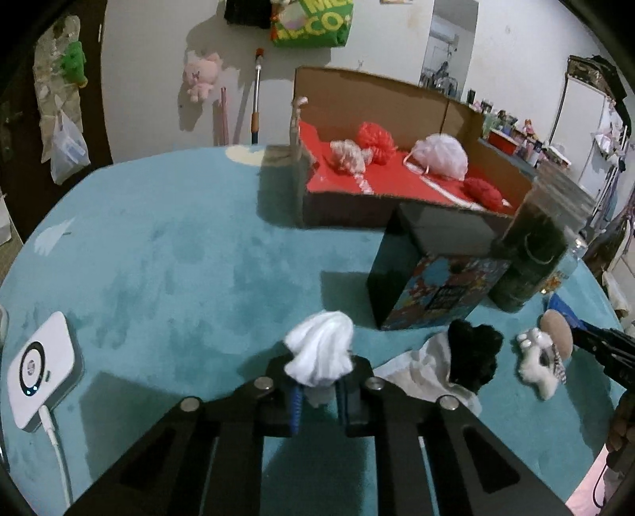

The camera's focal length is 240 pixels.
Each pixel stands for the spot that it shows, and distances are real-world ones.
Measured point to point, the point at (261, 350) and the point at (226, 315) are 31 millimetres apart.
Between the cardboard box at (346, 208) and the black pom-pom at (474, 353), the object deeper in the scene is the cardboard box.
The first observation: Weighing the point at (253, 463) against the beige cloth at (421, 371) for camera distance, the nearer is the point at (253, 463).
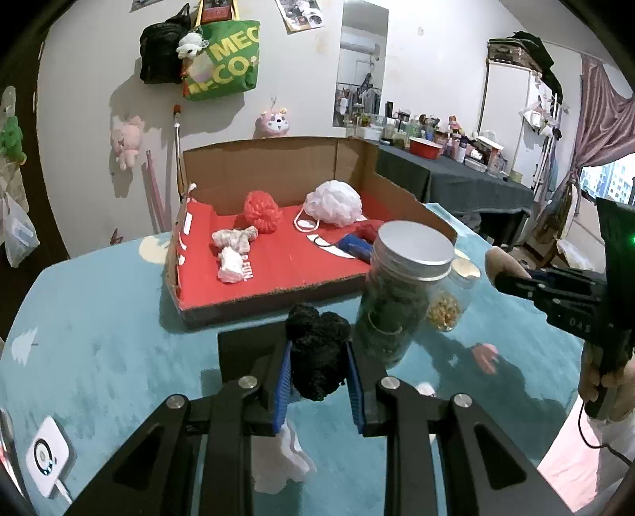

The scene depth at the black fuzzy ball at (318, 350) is 94 millimetres.
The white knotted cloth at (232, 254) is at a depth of 294 millimetres.
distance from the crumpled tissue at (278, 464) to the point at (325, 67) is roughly 1442 millimetres
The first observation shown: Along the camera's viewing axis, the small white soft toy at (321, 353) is 89 millimetres out.
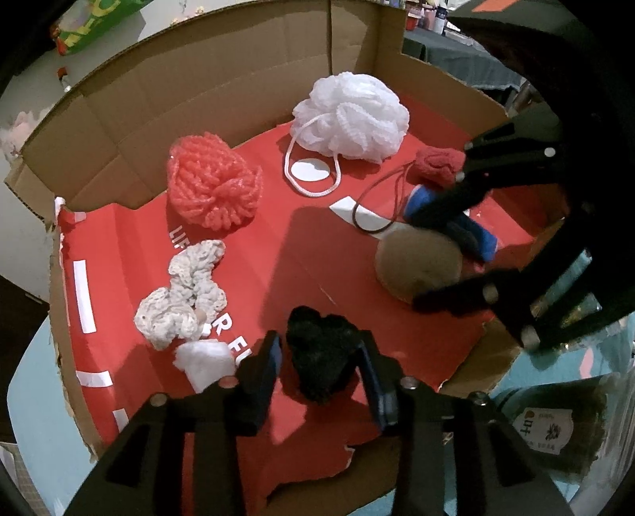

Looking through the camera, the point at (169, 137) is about 148 millimetres away.
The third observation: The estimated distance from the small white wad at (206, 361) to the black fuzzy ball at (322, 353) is 60 millimetres.
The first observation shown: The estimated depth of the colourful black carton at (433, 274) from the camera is 105 millimetres.
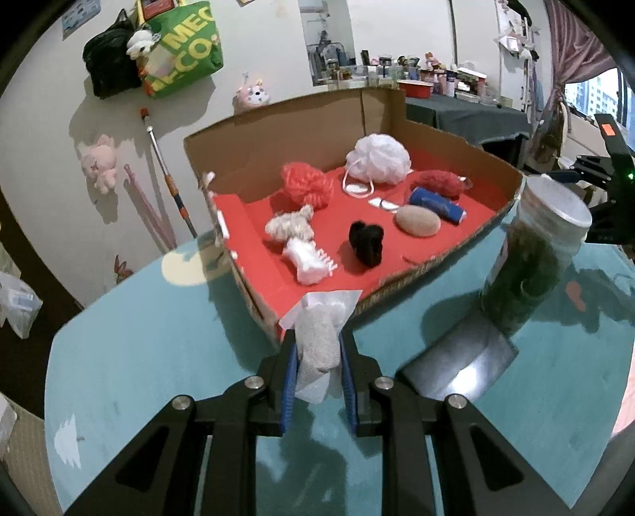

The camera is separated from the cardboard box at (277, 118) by 286 millimetres.
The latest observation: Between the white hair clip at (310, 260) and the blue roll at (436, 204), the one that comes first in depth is the white hair clip.
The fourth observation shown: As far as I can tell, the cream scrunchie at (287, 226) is 234 millimetres from the camera.
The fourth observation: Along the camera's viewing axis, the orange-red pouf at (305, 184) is 283 millimetres out.
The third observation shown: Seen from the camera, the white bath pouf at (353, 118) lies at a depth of 148 millimetres.
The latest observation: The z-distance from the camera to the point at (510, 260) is 131 millimetres.
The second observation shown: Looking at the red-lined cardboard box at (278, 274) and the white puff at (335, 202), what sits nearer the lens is the red-lined cardboard box.
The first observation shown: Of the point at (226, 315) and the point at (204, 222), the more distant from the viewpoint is the point at (204, 222).
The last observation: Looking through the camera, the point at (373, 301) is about 165 millimetres away.
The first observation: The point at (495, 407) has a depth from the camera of 107 millimetres.
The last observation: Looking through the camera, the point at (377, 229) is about 215 millimetres away.
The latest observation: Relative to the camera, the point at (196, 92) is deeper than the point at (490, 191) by 464 millimetres.
